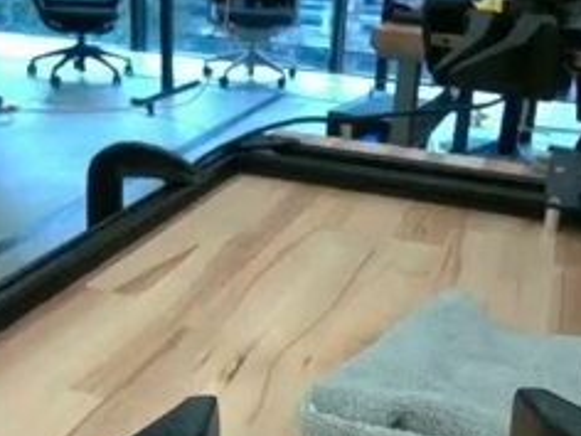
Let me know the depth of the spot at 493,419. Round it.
The distance between the lens and the spot at 493,419 is 37 centimetres.
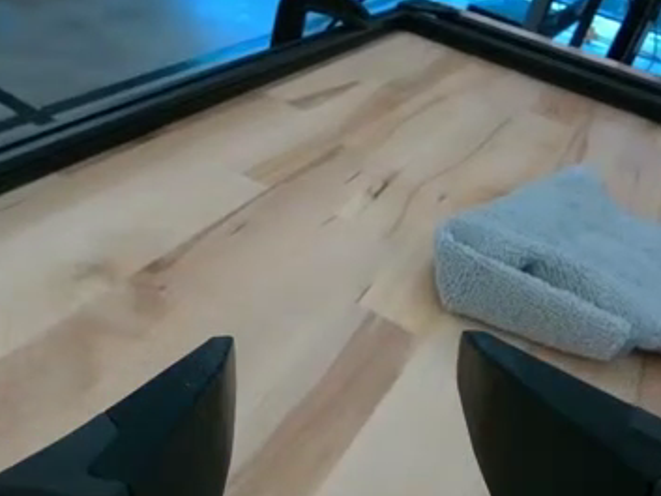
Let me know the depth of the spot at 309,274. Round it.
The distance between the lens and the spot at 309,274 is 32 centimetres.
